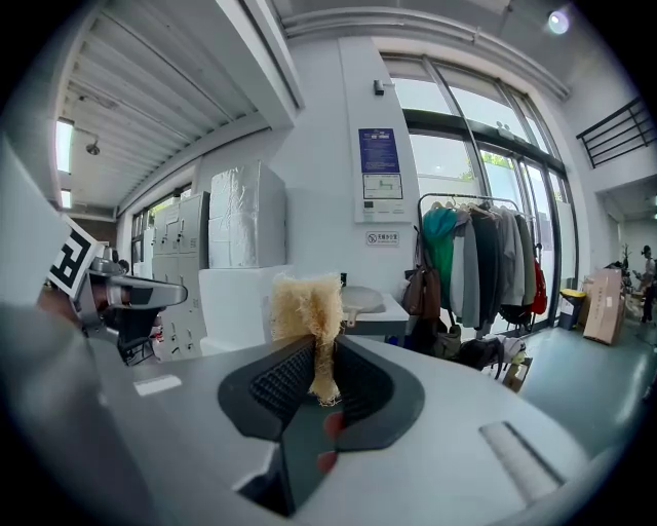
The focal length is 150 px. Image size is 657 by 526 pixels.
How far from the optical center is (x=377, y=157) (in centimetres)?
108.7

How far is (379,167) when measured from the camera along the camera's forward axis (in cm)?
108.7

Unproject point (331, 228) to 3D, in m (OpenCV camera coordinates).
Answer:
(0.037, -0.255, 1.205)

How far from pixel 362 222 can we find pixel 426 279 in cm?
59.7

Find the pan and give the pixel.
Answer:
(359,299)

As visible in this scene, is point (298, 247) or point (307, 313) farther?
point (298, 247)

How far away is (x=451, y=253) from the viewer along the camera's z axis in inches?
34.57

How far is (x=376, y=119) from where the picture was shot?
1.073 m

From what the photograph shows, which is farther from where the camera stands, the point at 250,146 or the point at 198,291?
the point at 250,146

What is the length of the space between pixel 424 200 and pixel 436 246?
1.175 feet

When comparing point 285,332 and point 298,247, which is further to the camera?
point 298,247

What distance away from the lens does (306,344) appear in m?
0.093

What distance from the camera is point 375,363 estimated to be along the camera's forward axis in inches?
2.62

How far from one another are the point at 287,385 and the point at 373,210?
1.188 metres

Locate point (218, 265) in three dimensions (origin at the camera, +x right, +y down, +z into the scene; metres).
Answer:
(-0.728, 0.032, 0.923)

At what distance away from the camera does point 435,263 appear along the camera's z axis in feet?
3.236

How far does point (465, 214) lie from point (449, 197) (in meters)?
0.299

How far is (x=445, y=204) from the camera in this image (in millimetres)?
952
